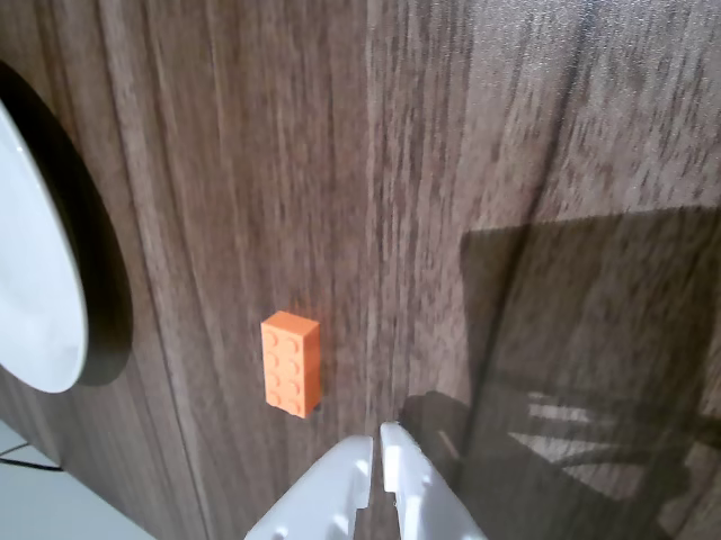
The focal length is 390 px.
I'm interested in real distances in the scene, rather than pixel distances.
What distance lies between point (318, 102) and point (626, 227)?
77mm

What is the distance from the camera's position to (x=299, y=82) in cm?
10.4

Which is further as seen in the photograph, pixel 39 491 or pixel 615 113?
pixel 39 491

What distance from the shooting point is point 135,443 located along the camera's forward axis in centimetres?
23.7

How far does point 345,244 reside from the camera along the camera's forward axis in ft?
0.374

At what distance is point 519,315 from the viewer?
0.096m

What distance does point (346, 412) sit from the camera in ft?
0.454

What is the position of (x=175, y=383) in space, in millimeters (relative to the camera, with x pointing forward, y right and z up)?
(189, -74, -43)

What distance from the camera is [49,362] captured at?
7.98 inches

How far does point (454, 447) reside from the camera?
12.0 centimetres

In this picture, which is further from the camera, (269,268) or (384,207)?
(269,268)

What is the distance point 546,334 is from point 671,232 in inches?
1.27

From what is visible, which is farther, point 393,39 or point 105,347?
point 105,347

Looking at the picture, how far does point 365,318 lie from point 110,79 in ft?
0.398

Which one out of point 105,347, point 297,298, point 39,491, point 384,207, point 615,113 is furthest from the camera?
point 39,491

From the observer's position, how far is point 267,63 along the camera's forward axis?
0.106m

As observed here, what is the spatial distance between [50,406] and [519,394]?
314mm

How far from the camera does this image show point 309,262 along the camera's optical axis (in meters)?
0.123

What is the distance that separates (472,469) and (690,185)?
0.091m

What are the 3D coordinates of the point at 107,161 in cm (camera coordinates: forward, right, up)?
(15.3, -8.7, 5.2)

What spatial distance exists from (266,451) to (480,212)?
0.135 metres

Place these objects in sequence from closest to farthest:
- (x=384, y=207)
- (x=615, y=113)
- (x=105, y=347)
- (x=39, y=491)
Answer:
1. (x=615, y=113)
2. (x=384, y=207)
3. (x=105, y=347)
4. (x=39, y=491)

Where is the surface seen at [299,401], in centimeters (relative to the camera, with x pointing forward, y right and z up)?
(13.3, -1.0, -3.6)
